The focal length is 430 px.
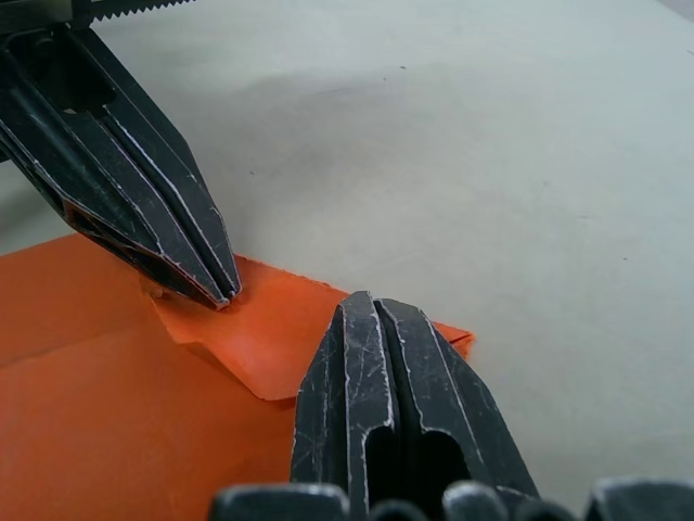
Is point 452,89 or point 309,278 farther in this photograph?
point 452,89

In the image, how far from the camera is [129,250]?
10.1cm

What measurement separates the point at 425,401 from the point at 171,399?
0.205ft

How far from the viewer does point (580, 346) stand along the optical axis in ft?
0.379

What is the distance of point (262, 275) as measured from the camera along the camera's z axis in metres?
0.120

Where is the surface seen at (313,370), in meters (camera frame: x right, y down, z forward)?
(-0.006, 0.019, 0.072)

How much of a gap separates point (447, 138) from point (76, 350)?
0.144 metres

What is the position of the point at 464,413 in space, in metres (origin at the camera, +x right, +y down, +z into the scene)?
(0.017, 0.023, 0.061)

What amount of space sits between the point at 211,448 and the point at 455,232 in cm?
9.5

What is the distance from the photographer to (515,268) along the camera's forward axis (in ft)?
0.430

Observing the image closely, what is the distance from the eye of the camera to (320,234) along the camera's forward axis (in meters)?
0.134

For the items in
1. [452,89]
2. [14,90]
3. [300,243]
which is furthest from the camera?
[452,89]

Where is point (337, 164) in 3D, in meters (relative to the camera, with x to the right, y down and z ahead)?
(-0.004, -0.034, 0.157)

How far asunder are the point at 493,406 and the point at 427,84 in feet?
0.546

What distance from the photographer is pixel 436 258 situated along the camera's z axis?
13.2 centimetres

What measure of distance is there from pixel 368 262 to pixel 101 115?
0.261 feet

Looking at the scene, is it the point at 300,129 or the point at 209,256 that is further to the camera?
the point at 300,129

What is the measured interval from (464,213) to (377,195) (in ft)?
0.099

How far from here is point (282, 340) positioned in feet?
0.352

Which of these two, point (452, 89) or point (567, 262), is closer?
point (567, 262)

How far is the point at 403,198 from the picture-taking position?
5.84 inches

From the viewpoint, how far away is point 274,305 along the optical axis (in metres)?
0.114

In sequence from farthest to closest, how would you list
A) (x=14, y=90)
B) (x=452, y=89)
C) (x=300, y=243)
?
(x=452, y=89) > (x=300, y=243) > (x=14, y=90)
